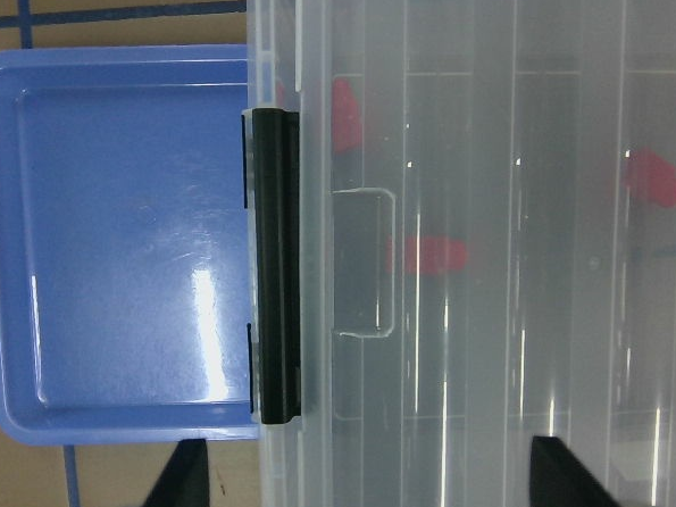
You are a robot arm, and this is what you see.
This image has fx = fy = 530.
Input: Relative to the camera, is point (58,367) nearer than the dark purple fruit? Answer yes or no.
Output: No dark purple fruit visible
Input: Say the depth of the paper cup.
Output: Not found
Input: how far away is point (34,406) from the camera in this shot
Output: About 0.465 metres
